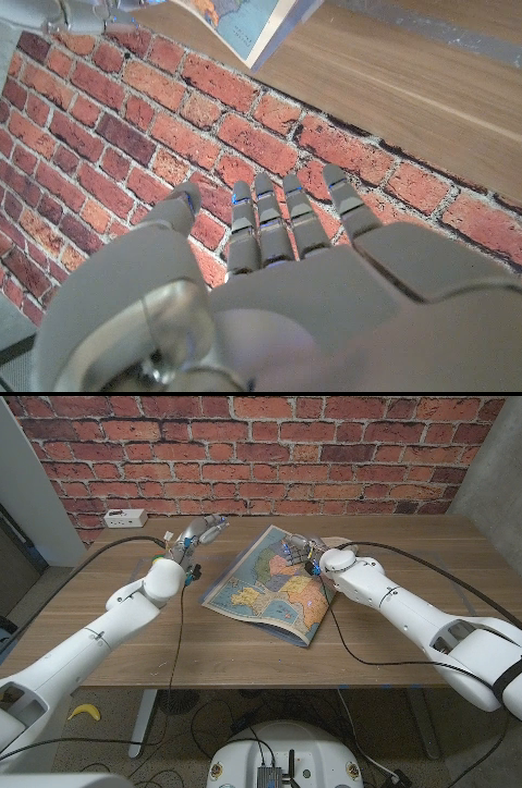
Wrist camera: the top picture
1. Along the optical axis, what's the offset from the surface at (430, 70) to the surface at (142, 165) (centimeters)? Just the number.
31.3
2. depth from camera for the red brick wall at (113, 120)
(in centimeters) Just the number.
57.8
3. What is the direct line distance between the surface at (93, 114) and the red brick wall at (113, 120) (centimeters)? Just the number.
6.9
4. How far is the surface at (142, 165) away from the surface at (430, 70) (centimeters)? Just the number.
54.5
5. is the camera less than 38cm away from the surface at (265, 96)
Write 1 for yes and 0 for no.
0
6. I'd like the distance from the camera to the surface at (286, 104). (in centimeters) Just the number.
50.1
